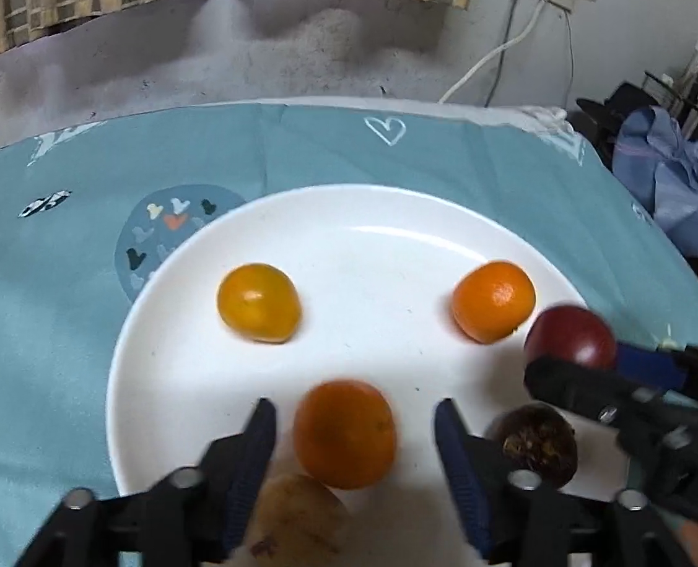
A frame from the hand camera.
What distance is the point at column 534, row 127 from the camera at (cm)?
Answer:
41.5
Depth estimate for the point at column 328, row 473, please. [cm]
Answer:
11.6
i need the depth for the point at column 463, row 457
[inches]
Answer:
3.4
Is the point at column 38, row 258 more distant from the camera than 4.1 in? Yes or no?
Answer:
Yes.
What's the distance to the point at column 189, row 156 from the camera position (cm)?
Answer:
28.2
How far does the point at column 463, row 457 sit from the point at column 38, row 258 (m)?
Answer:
0.278
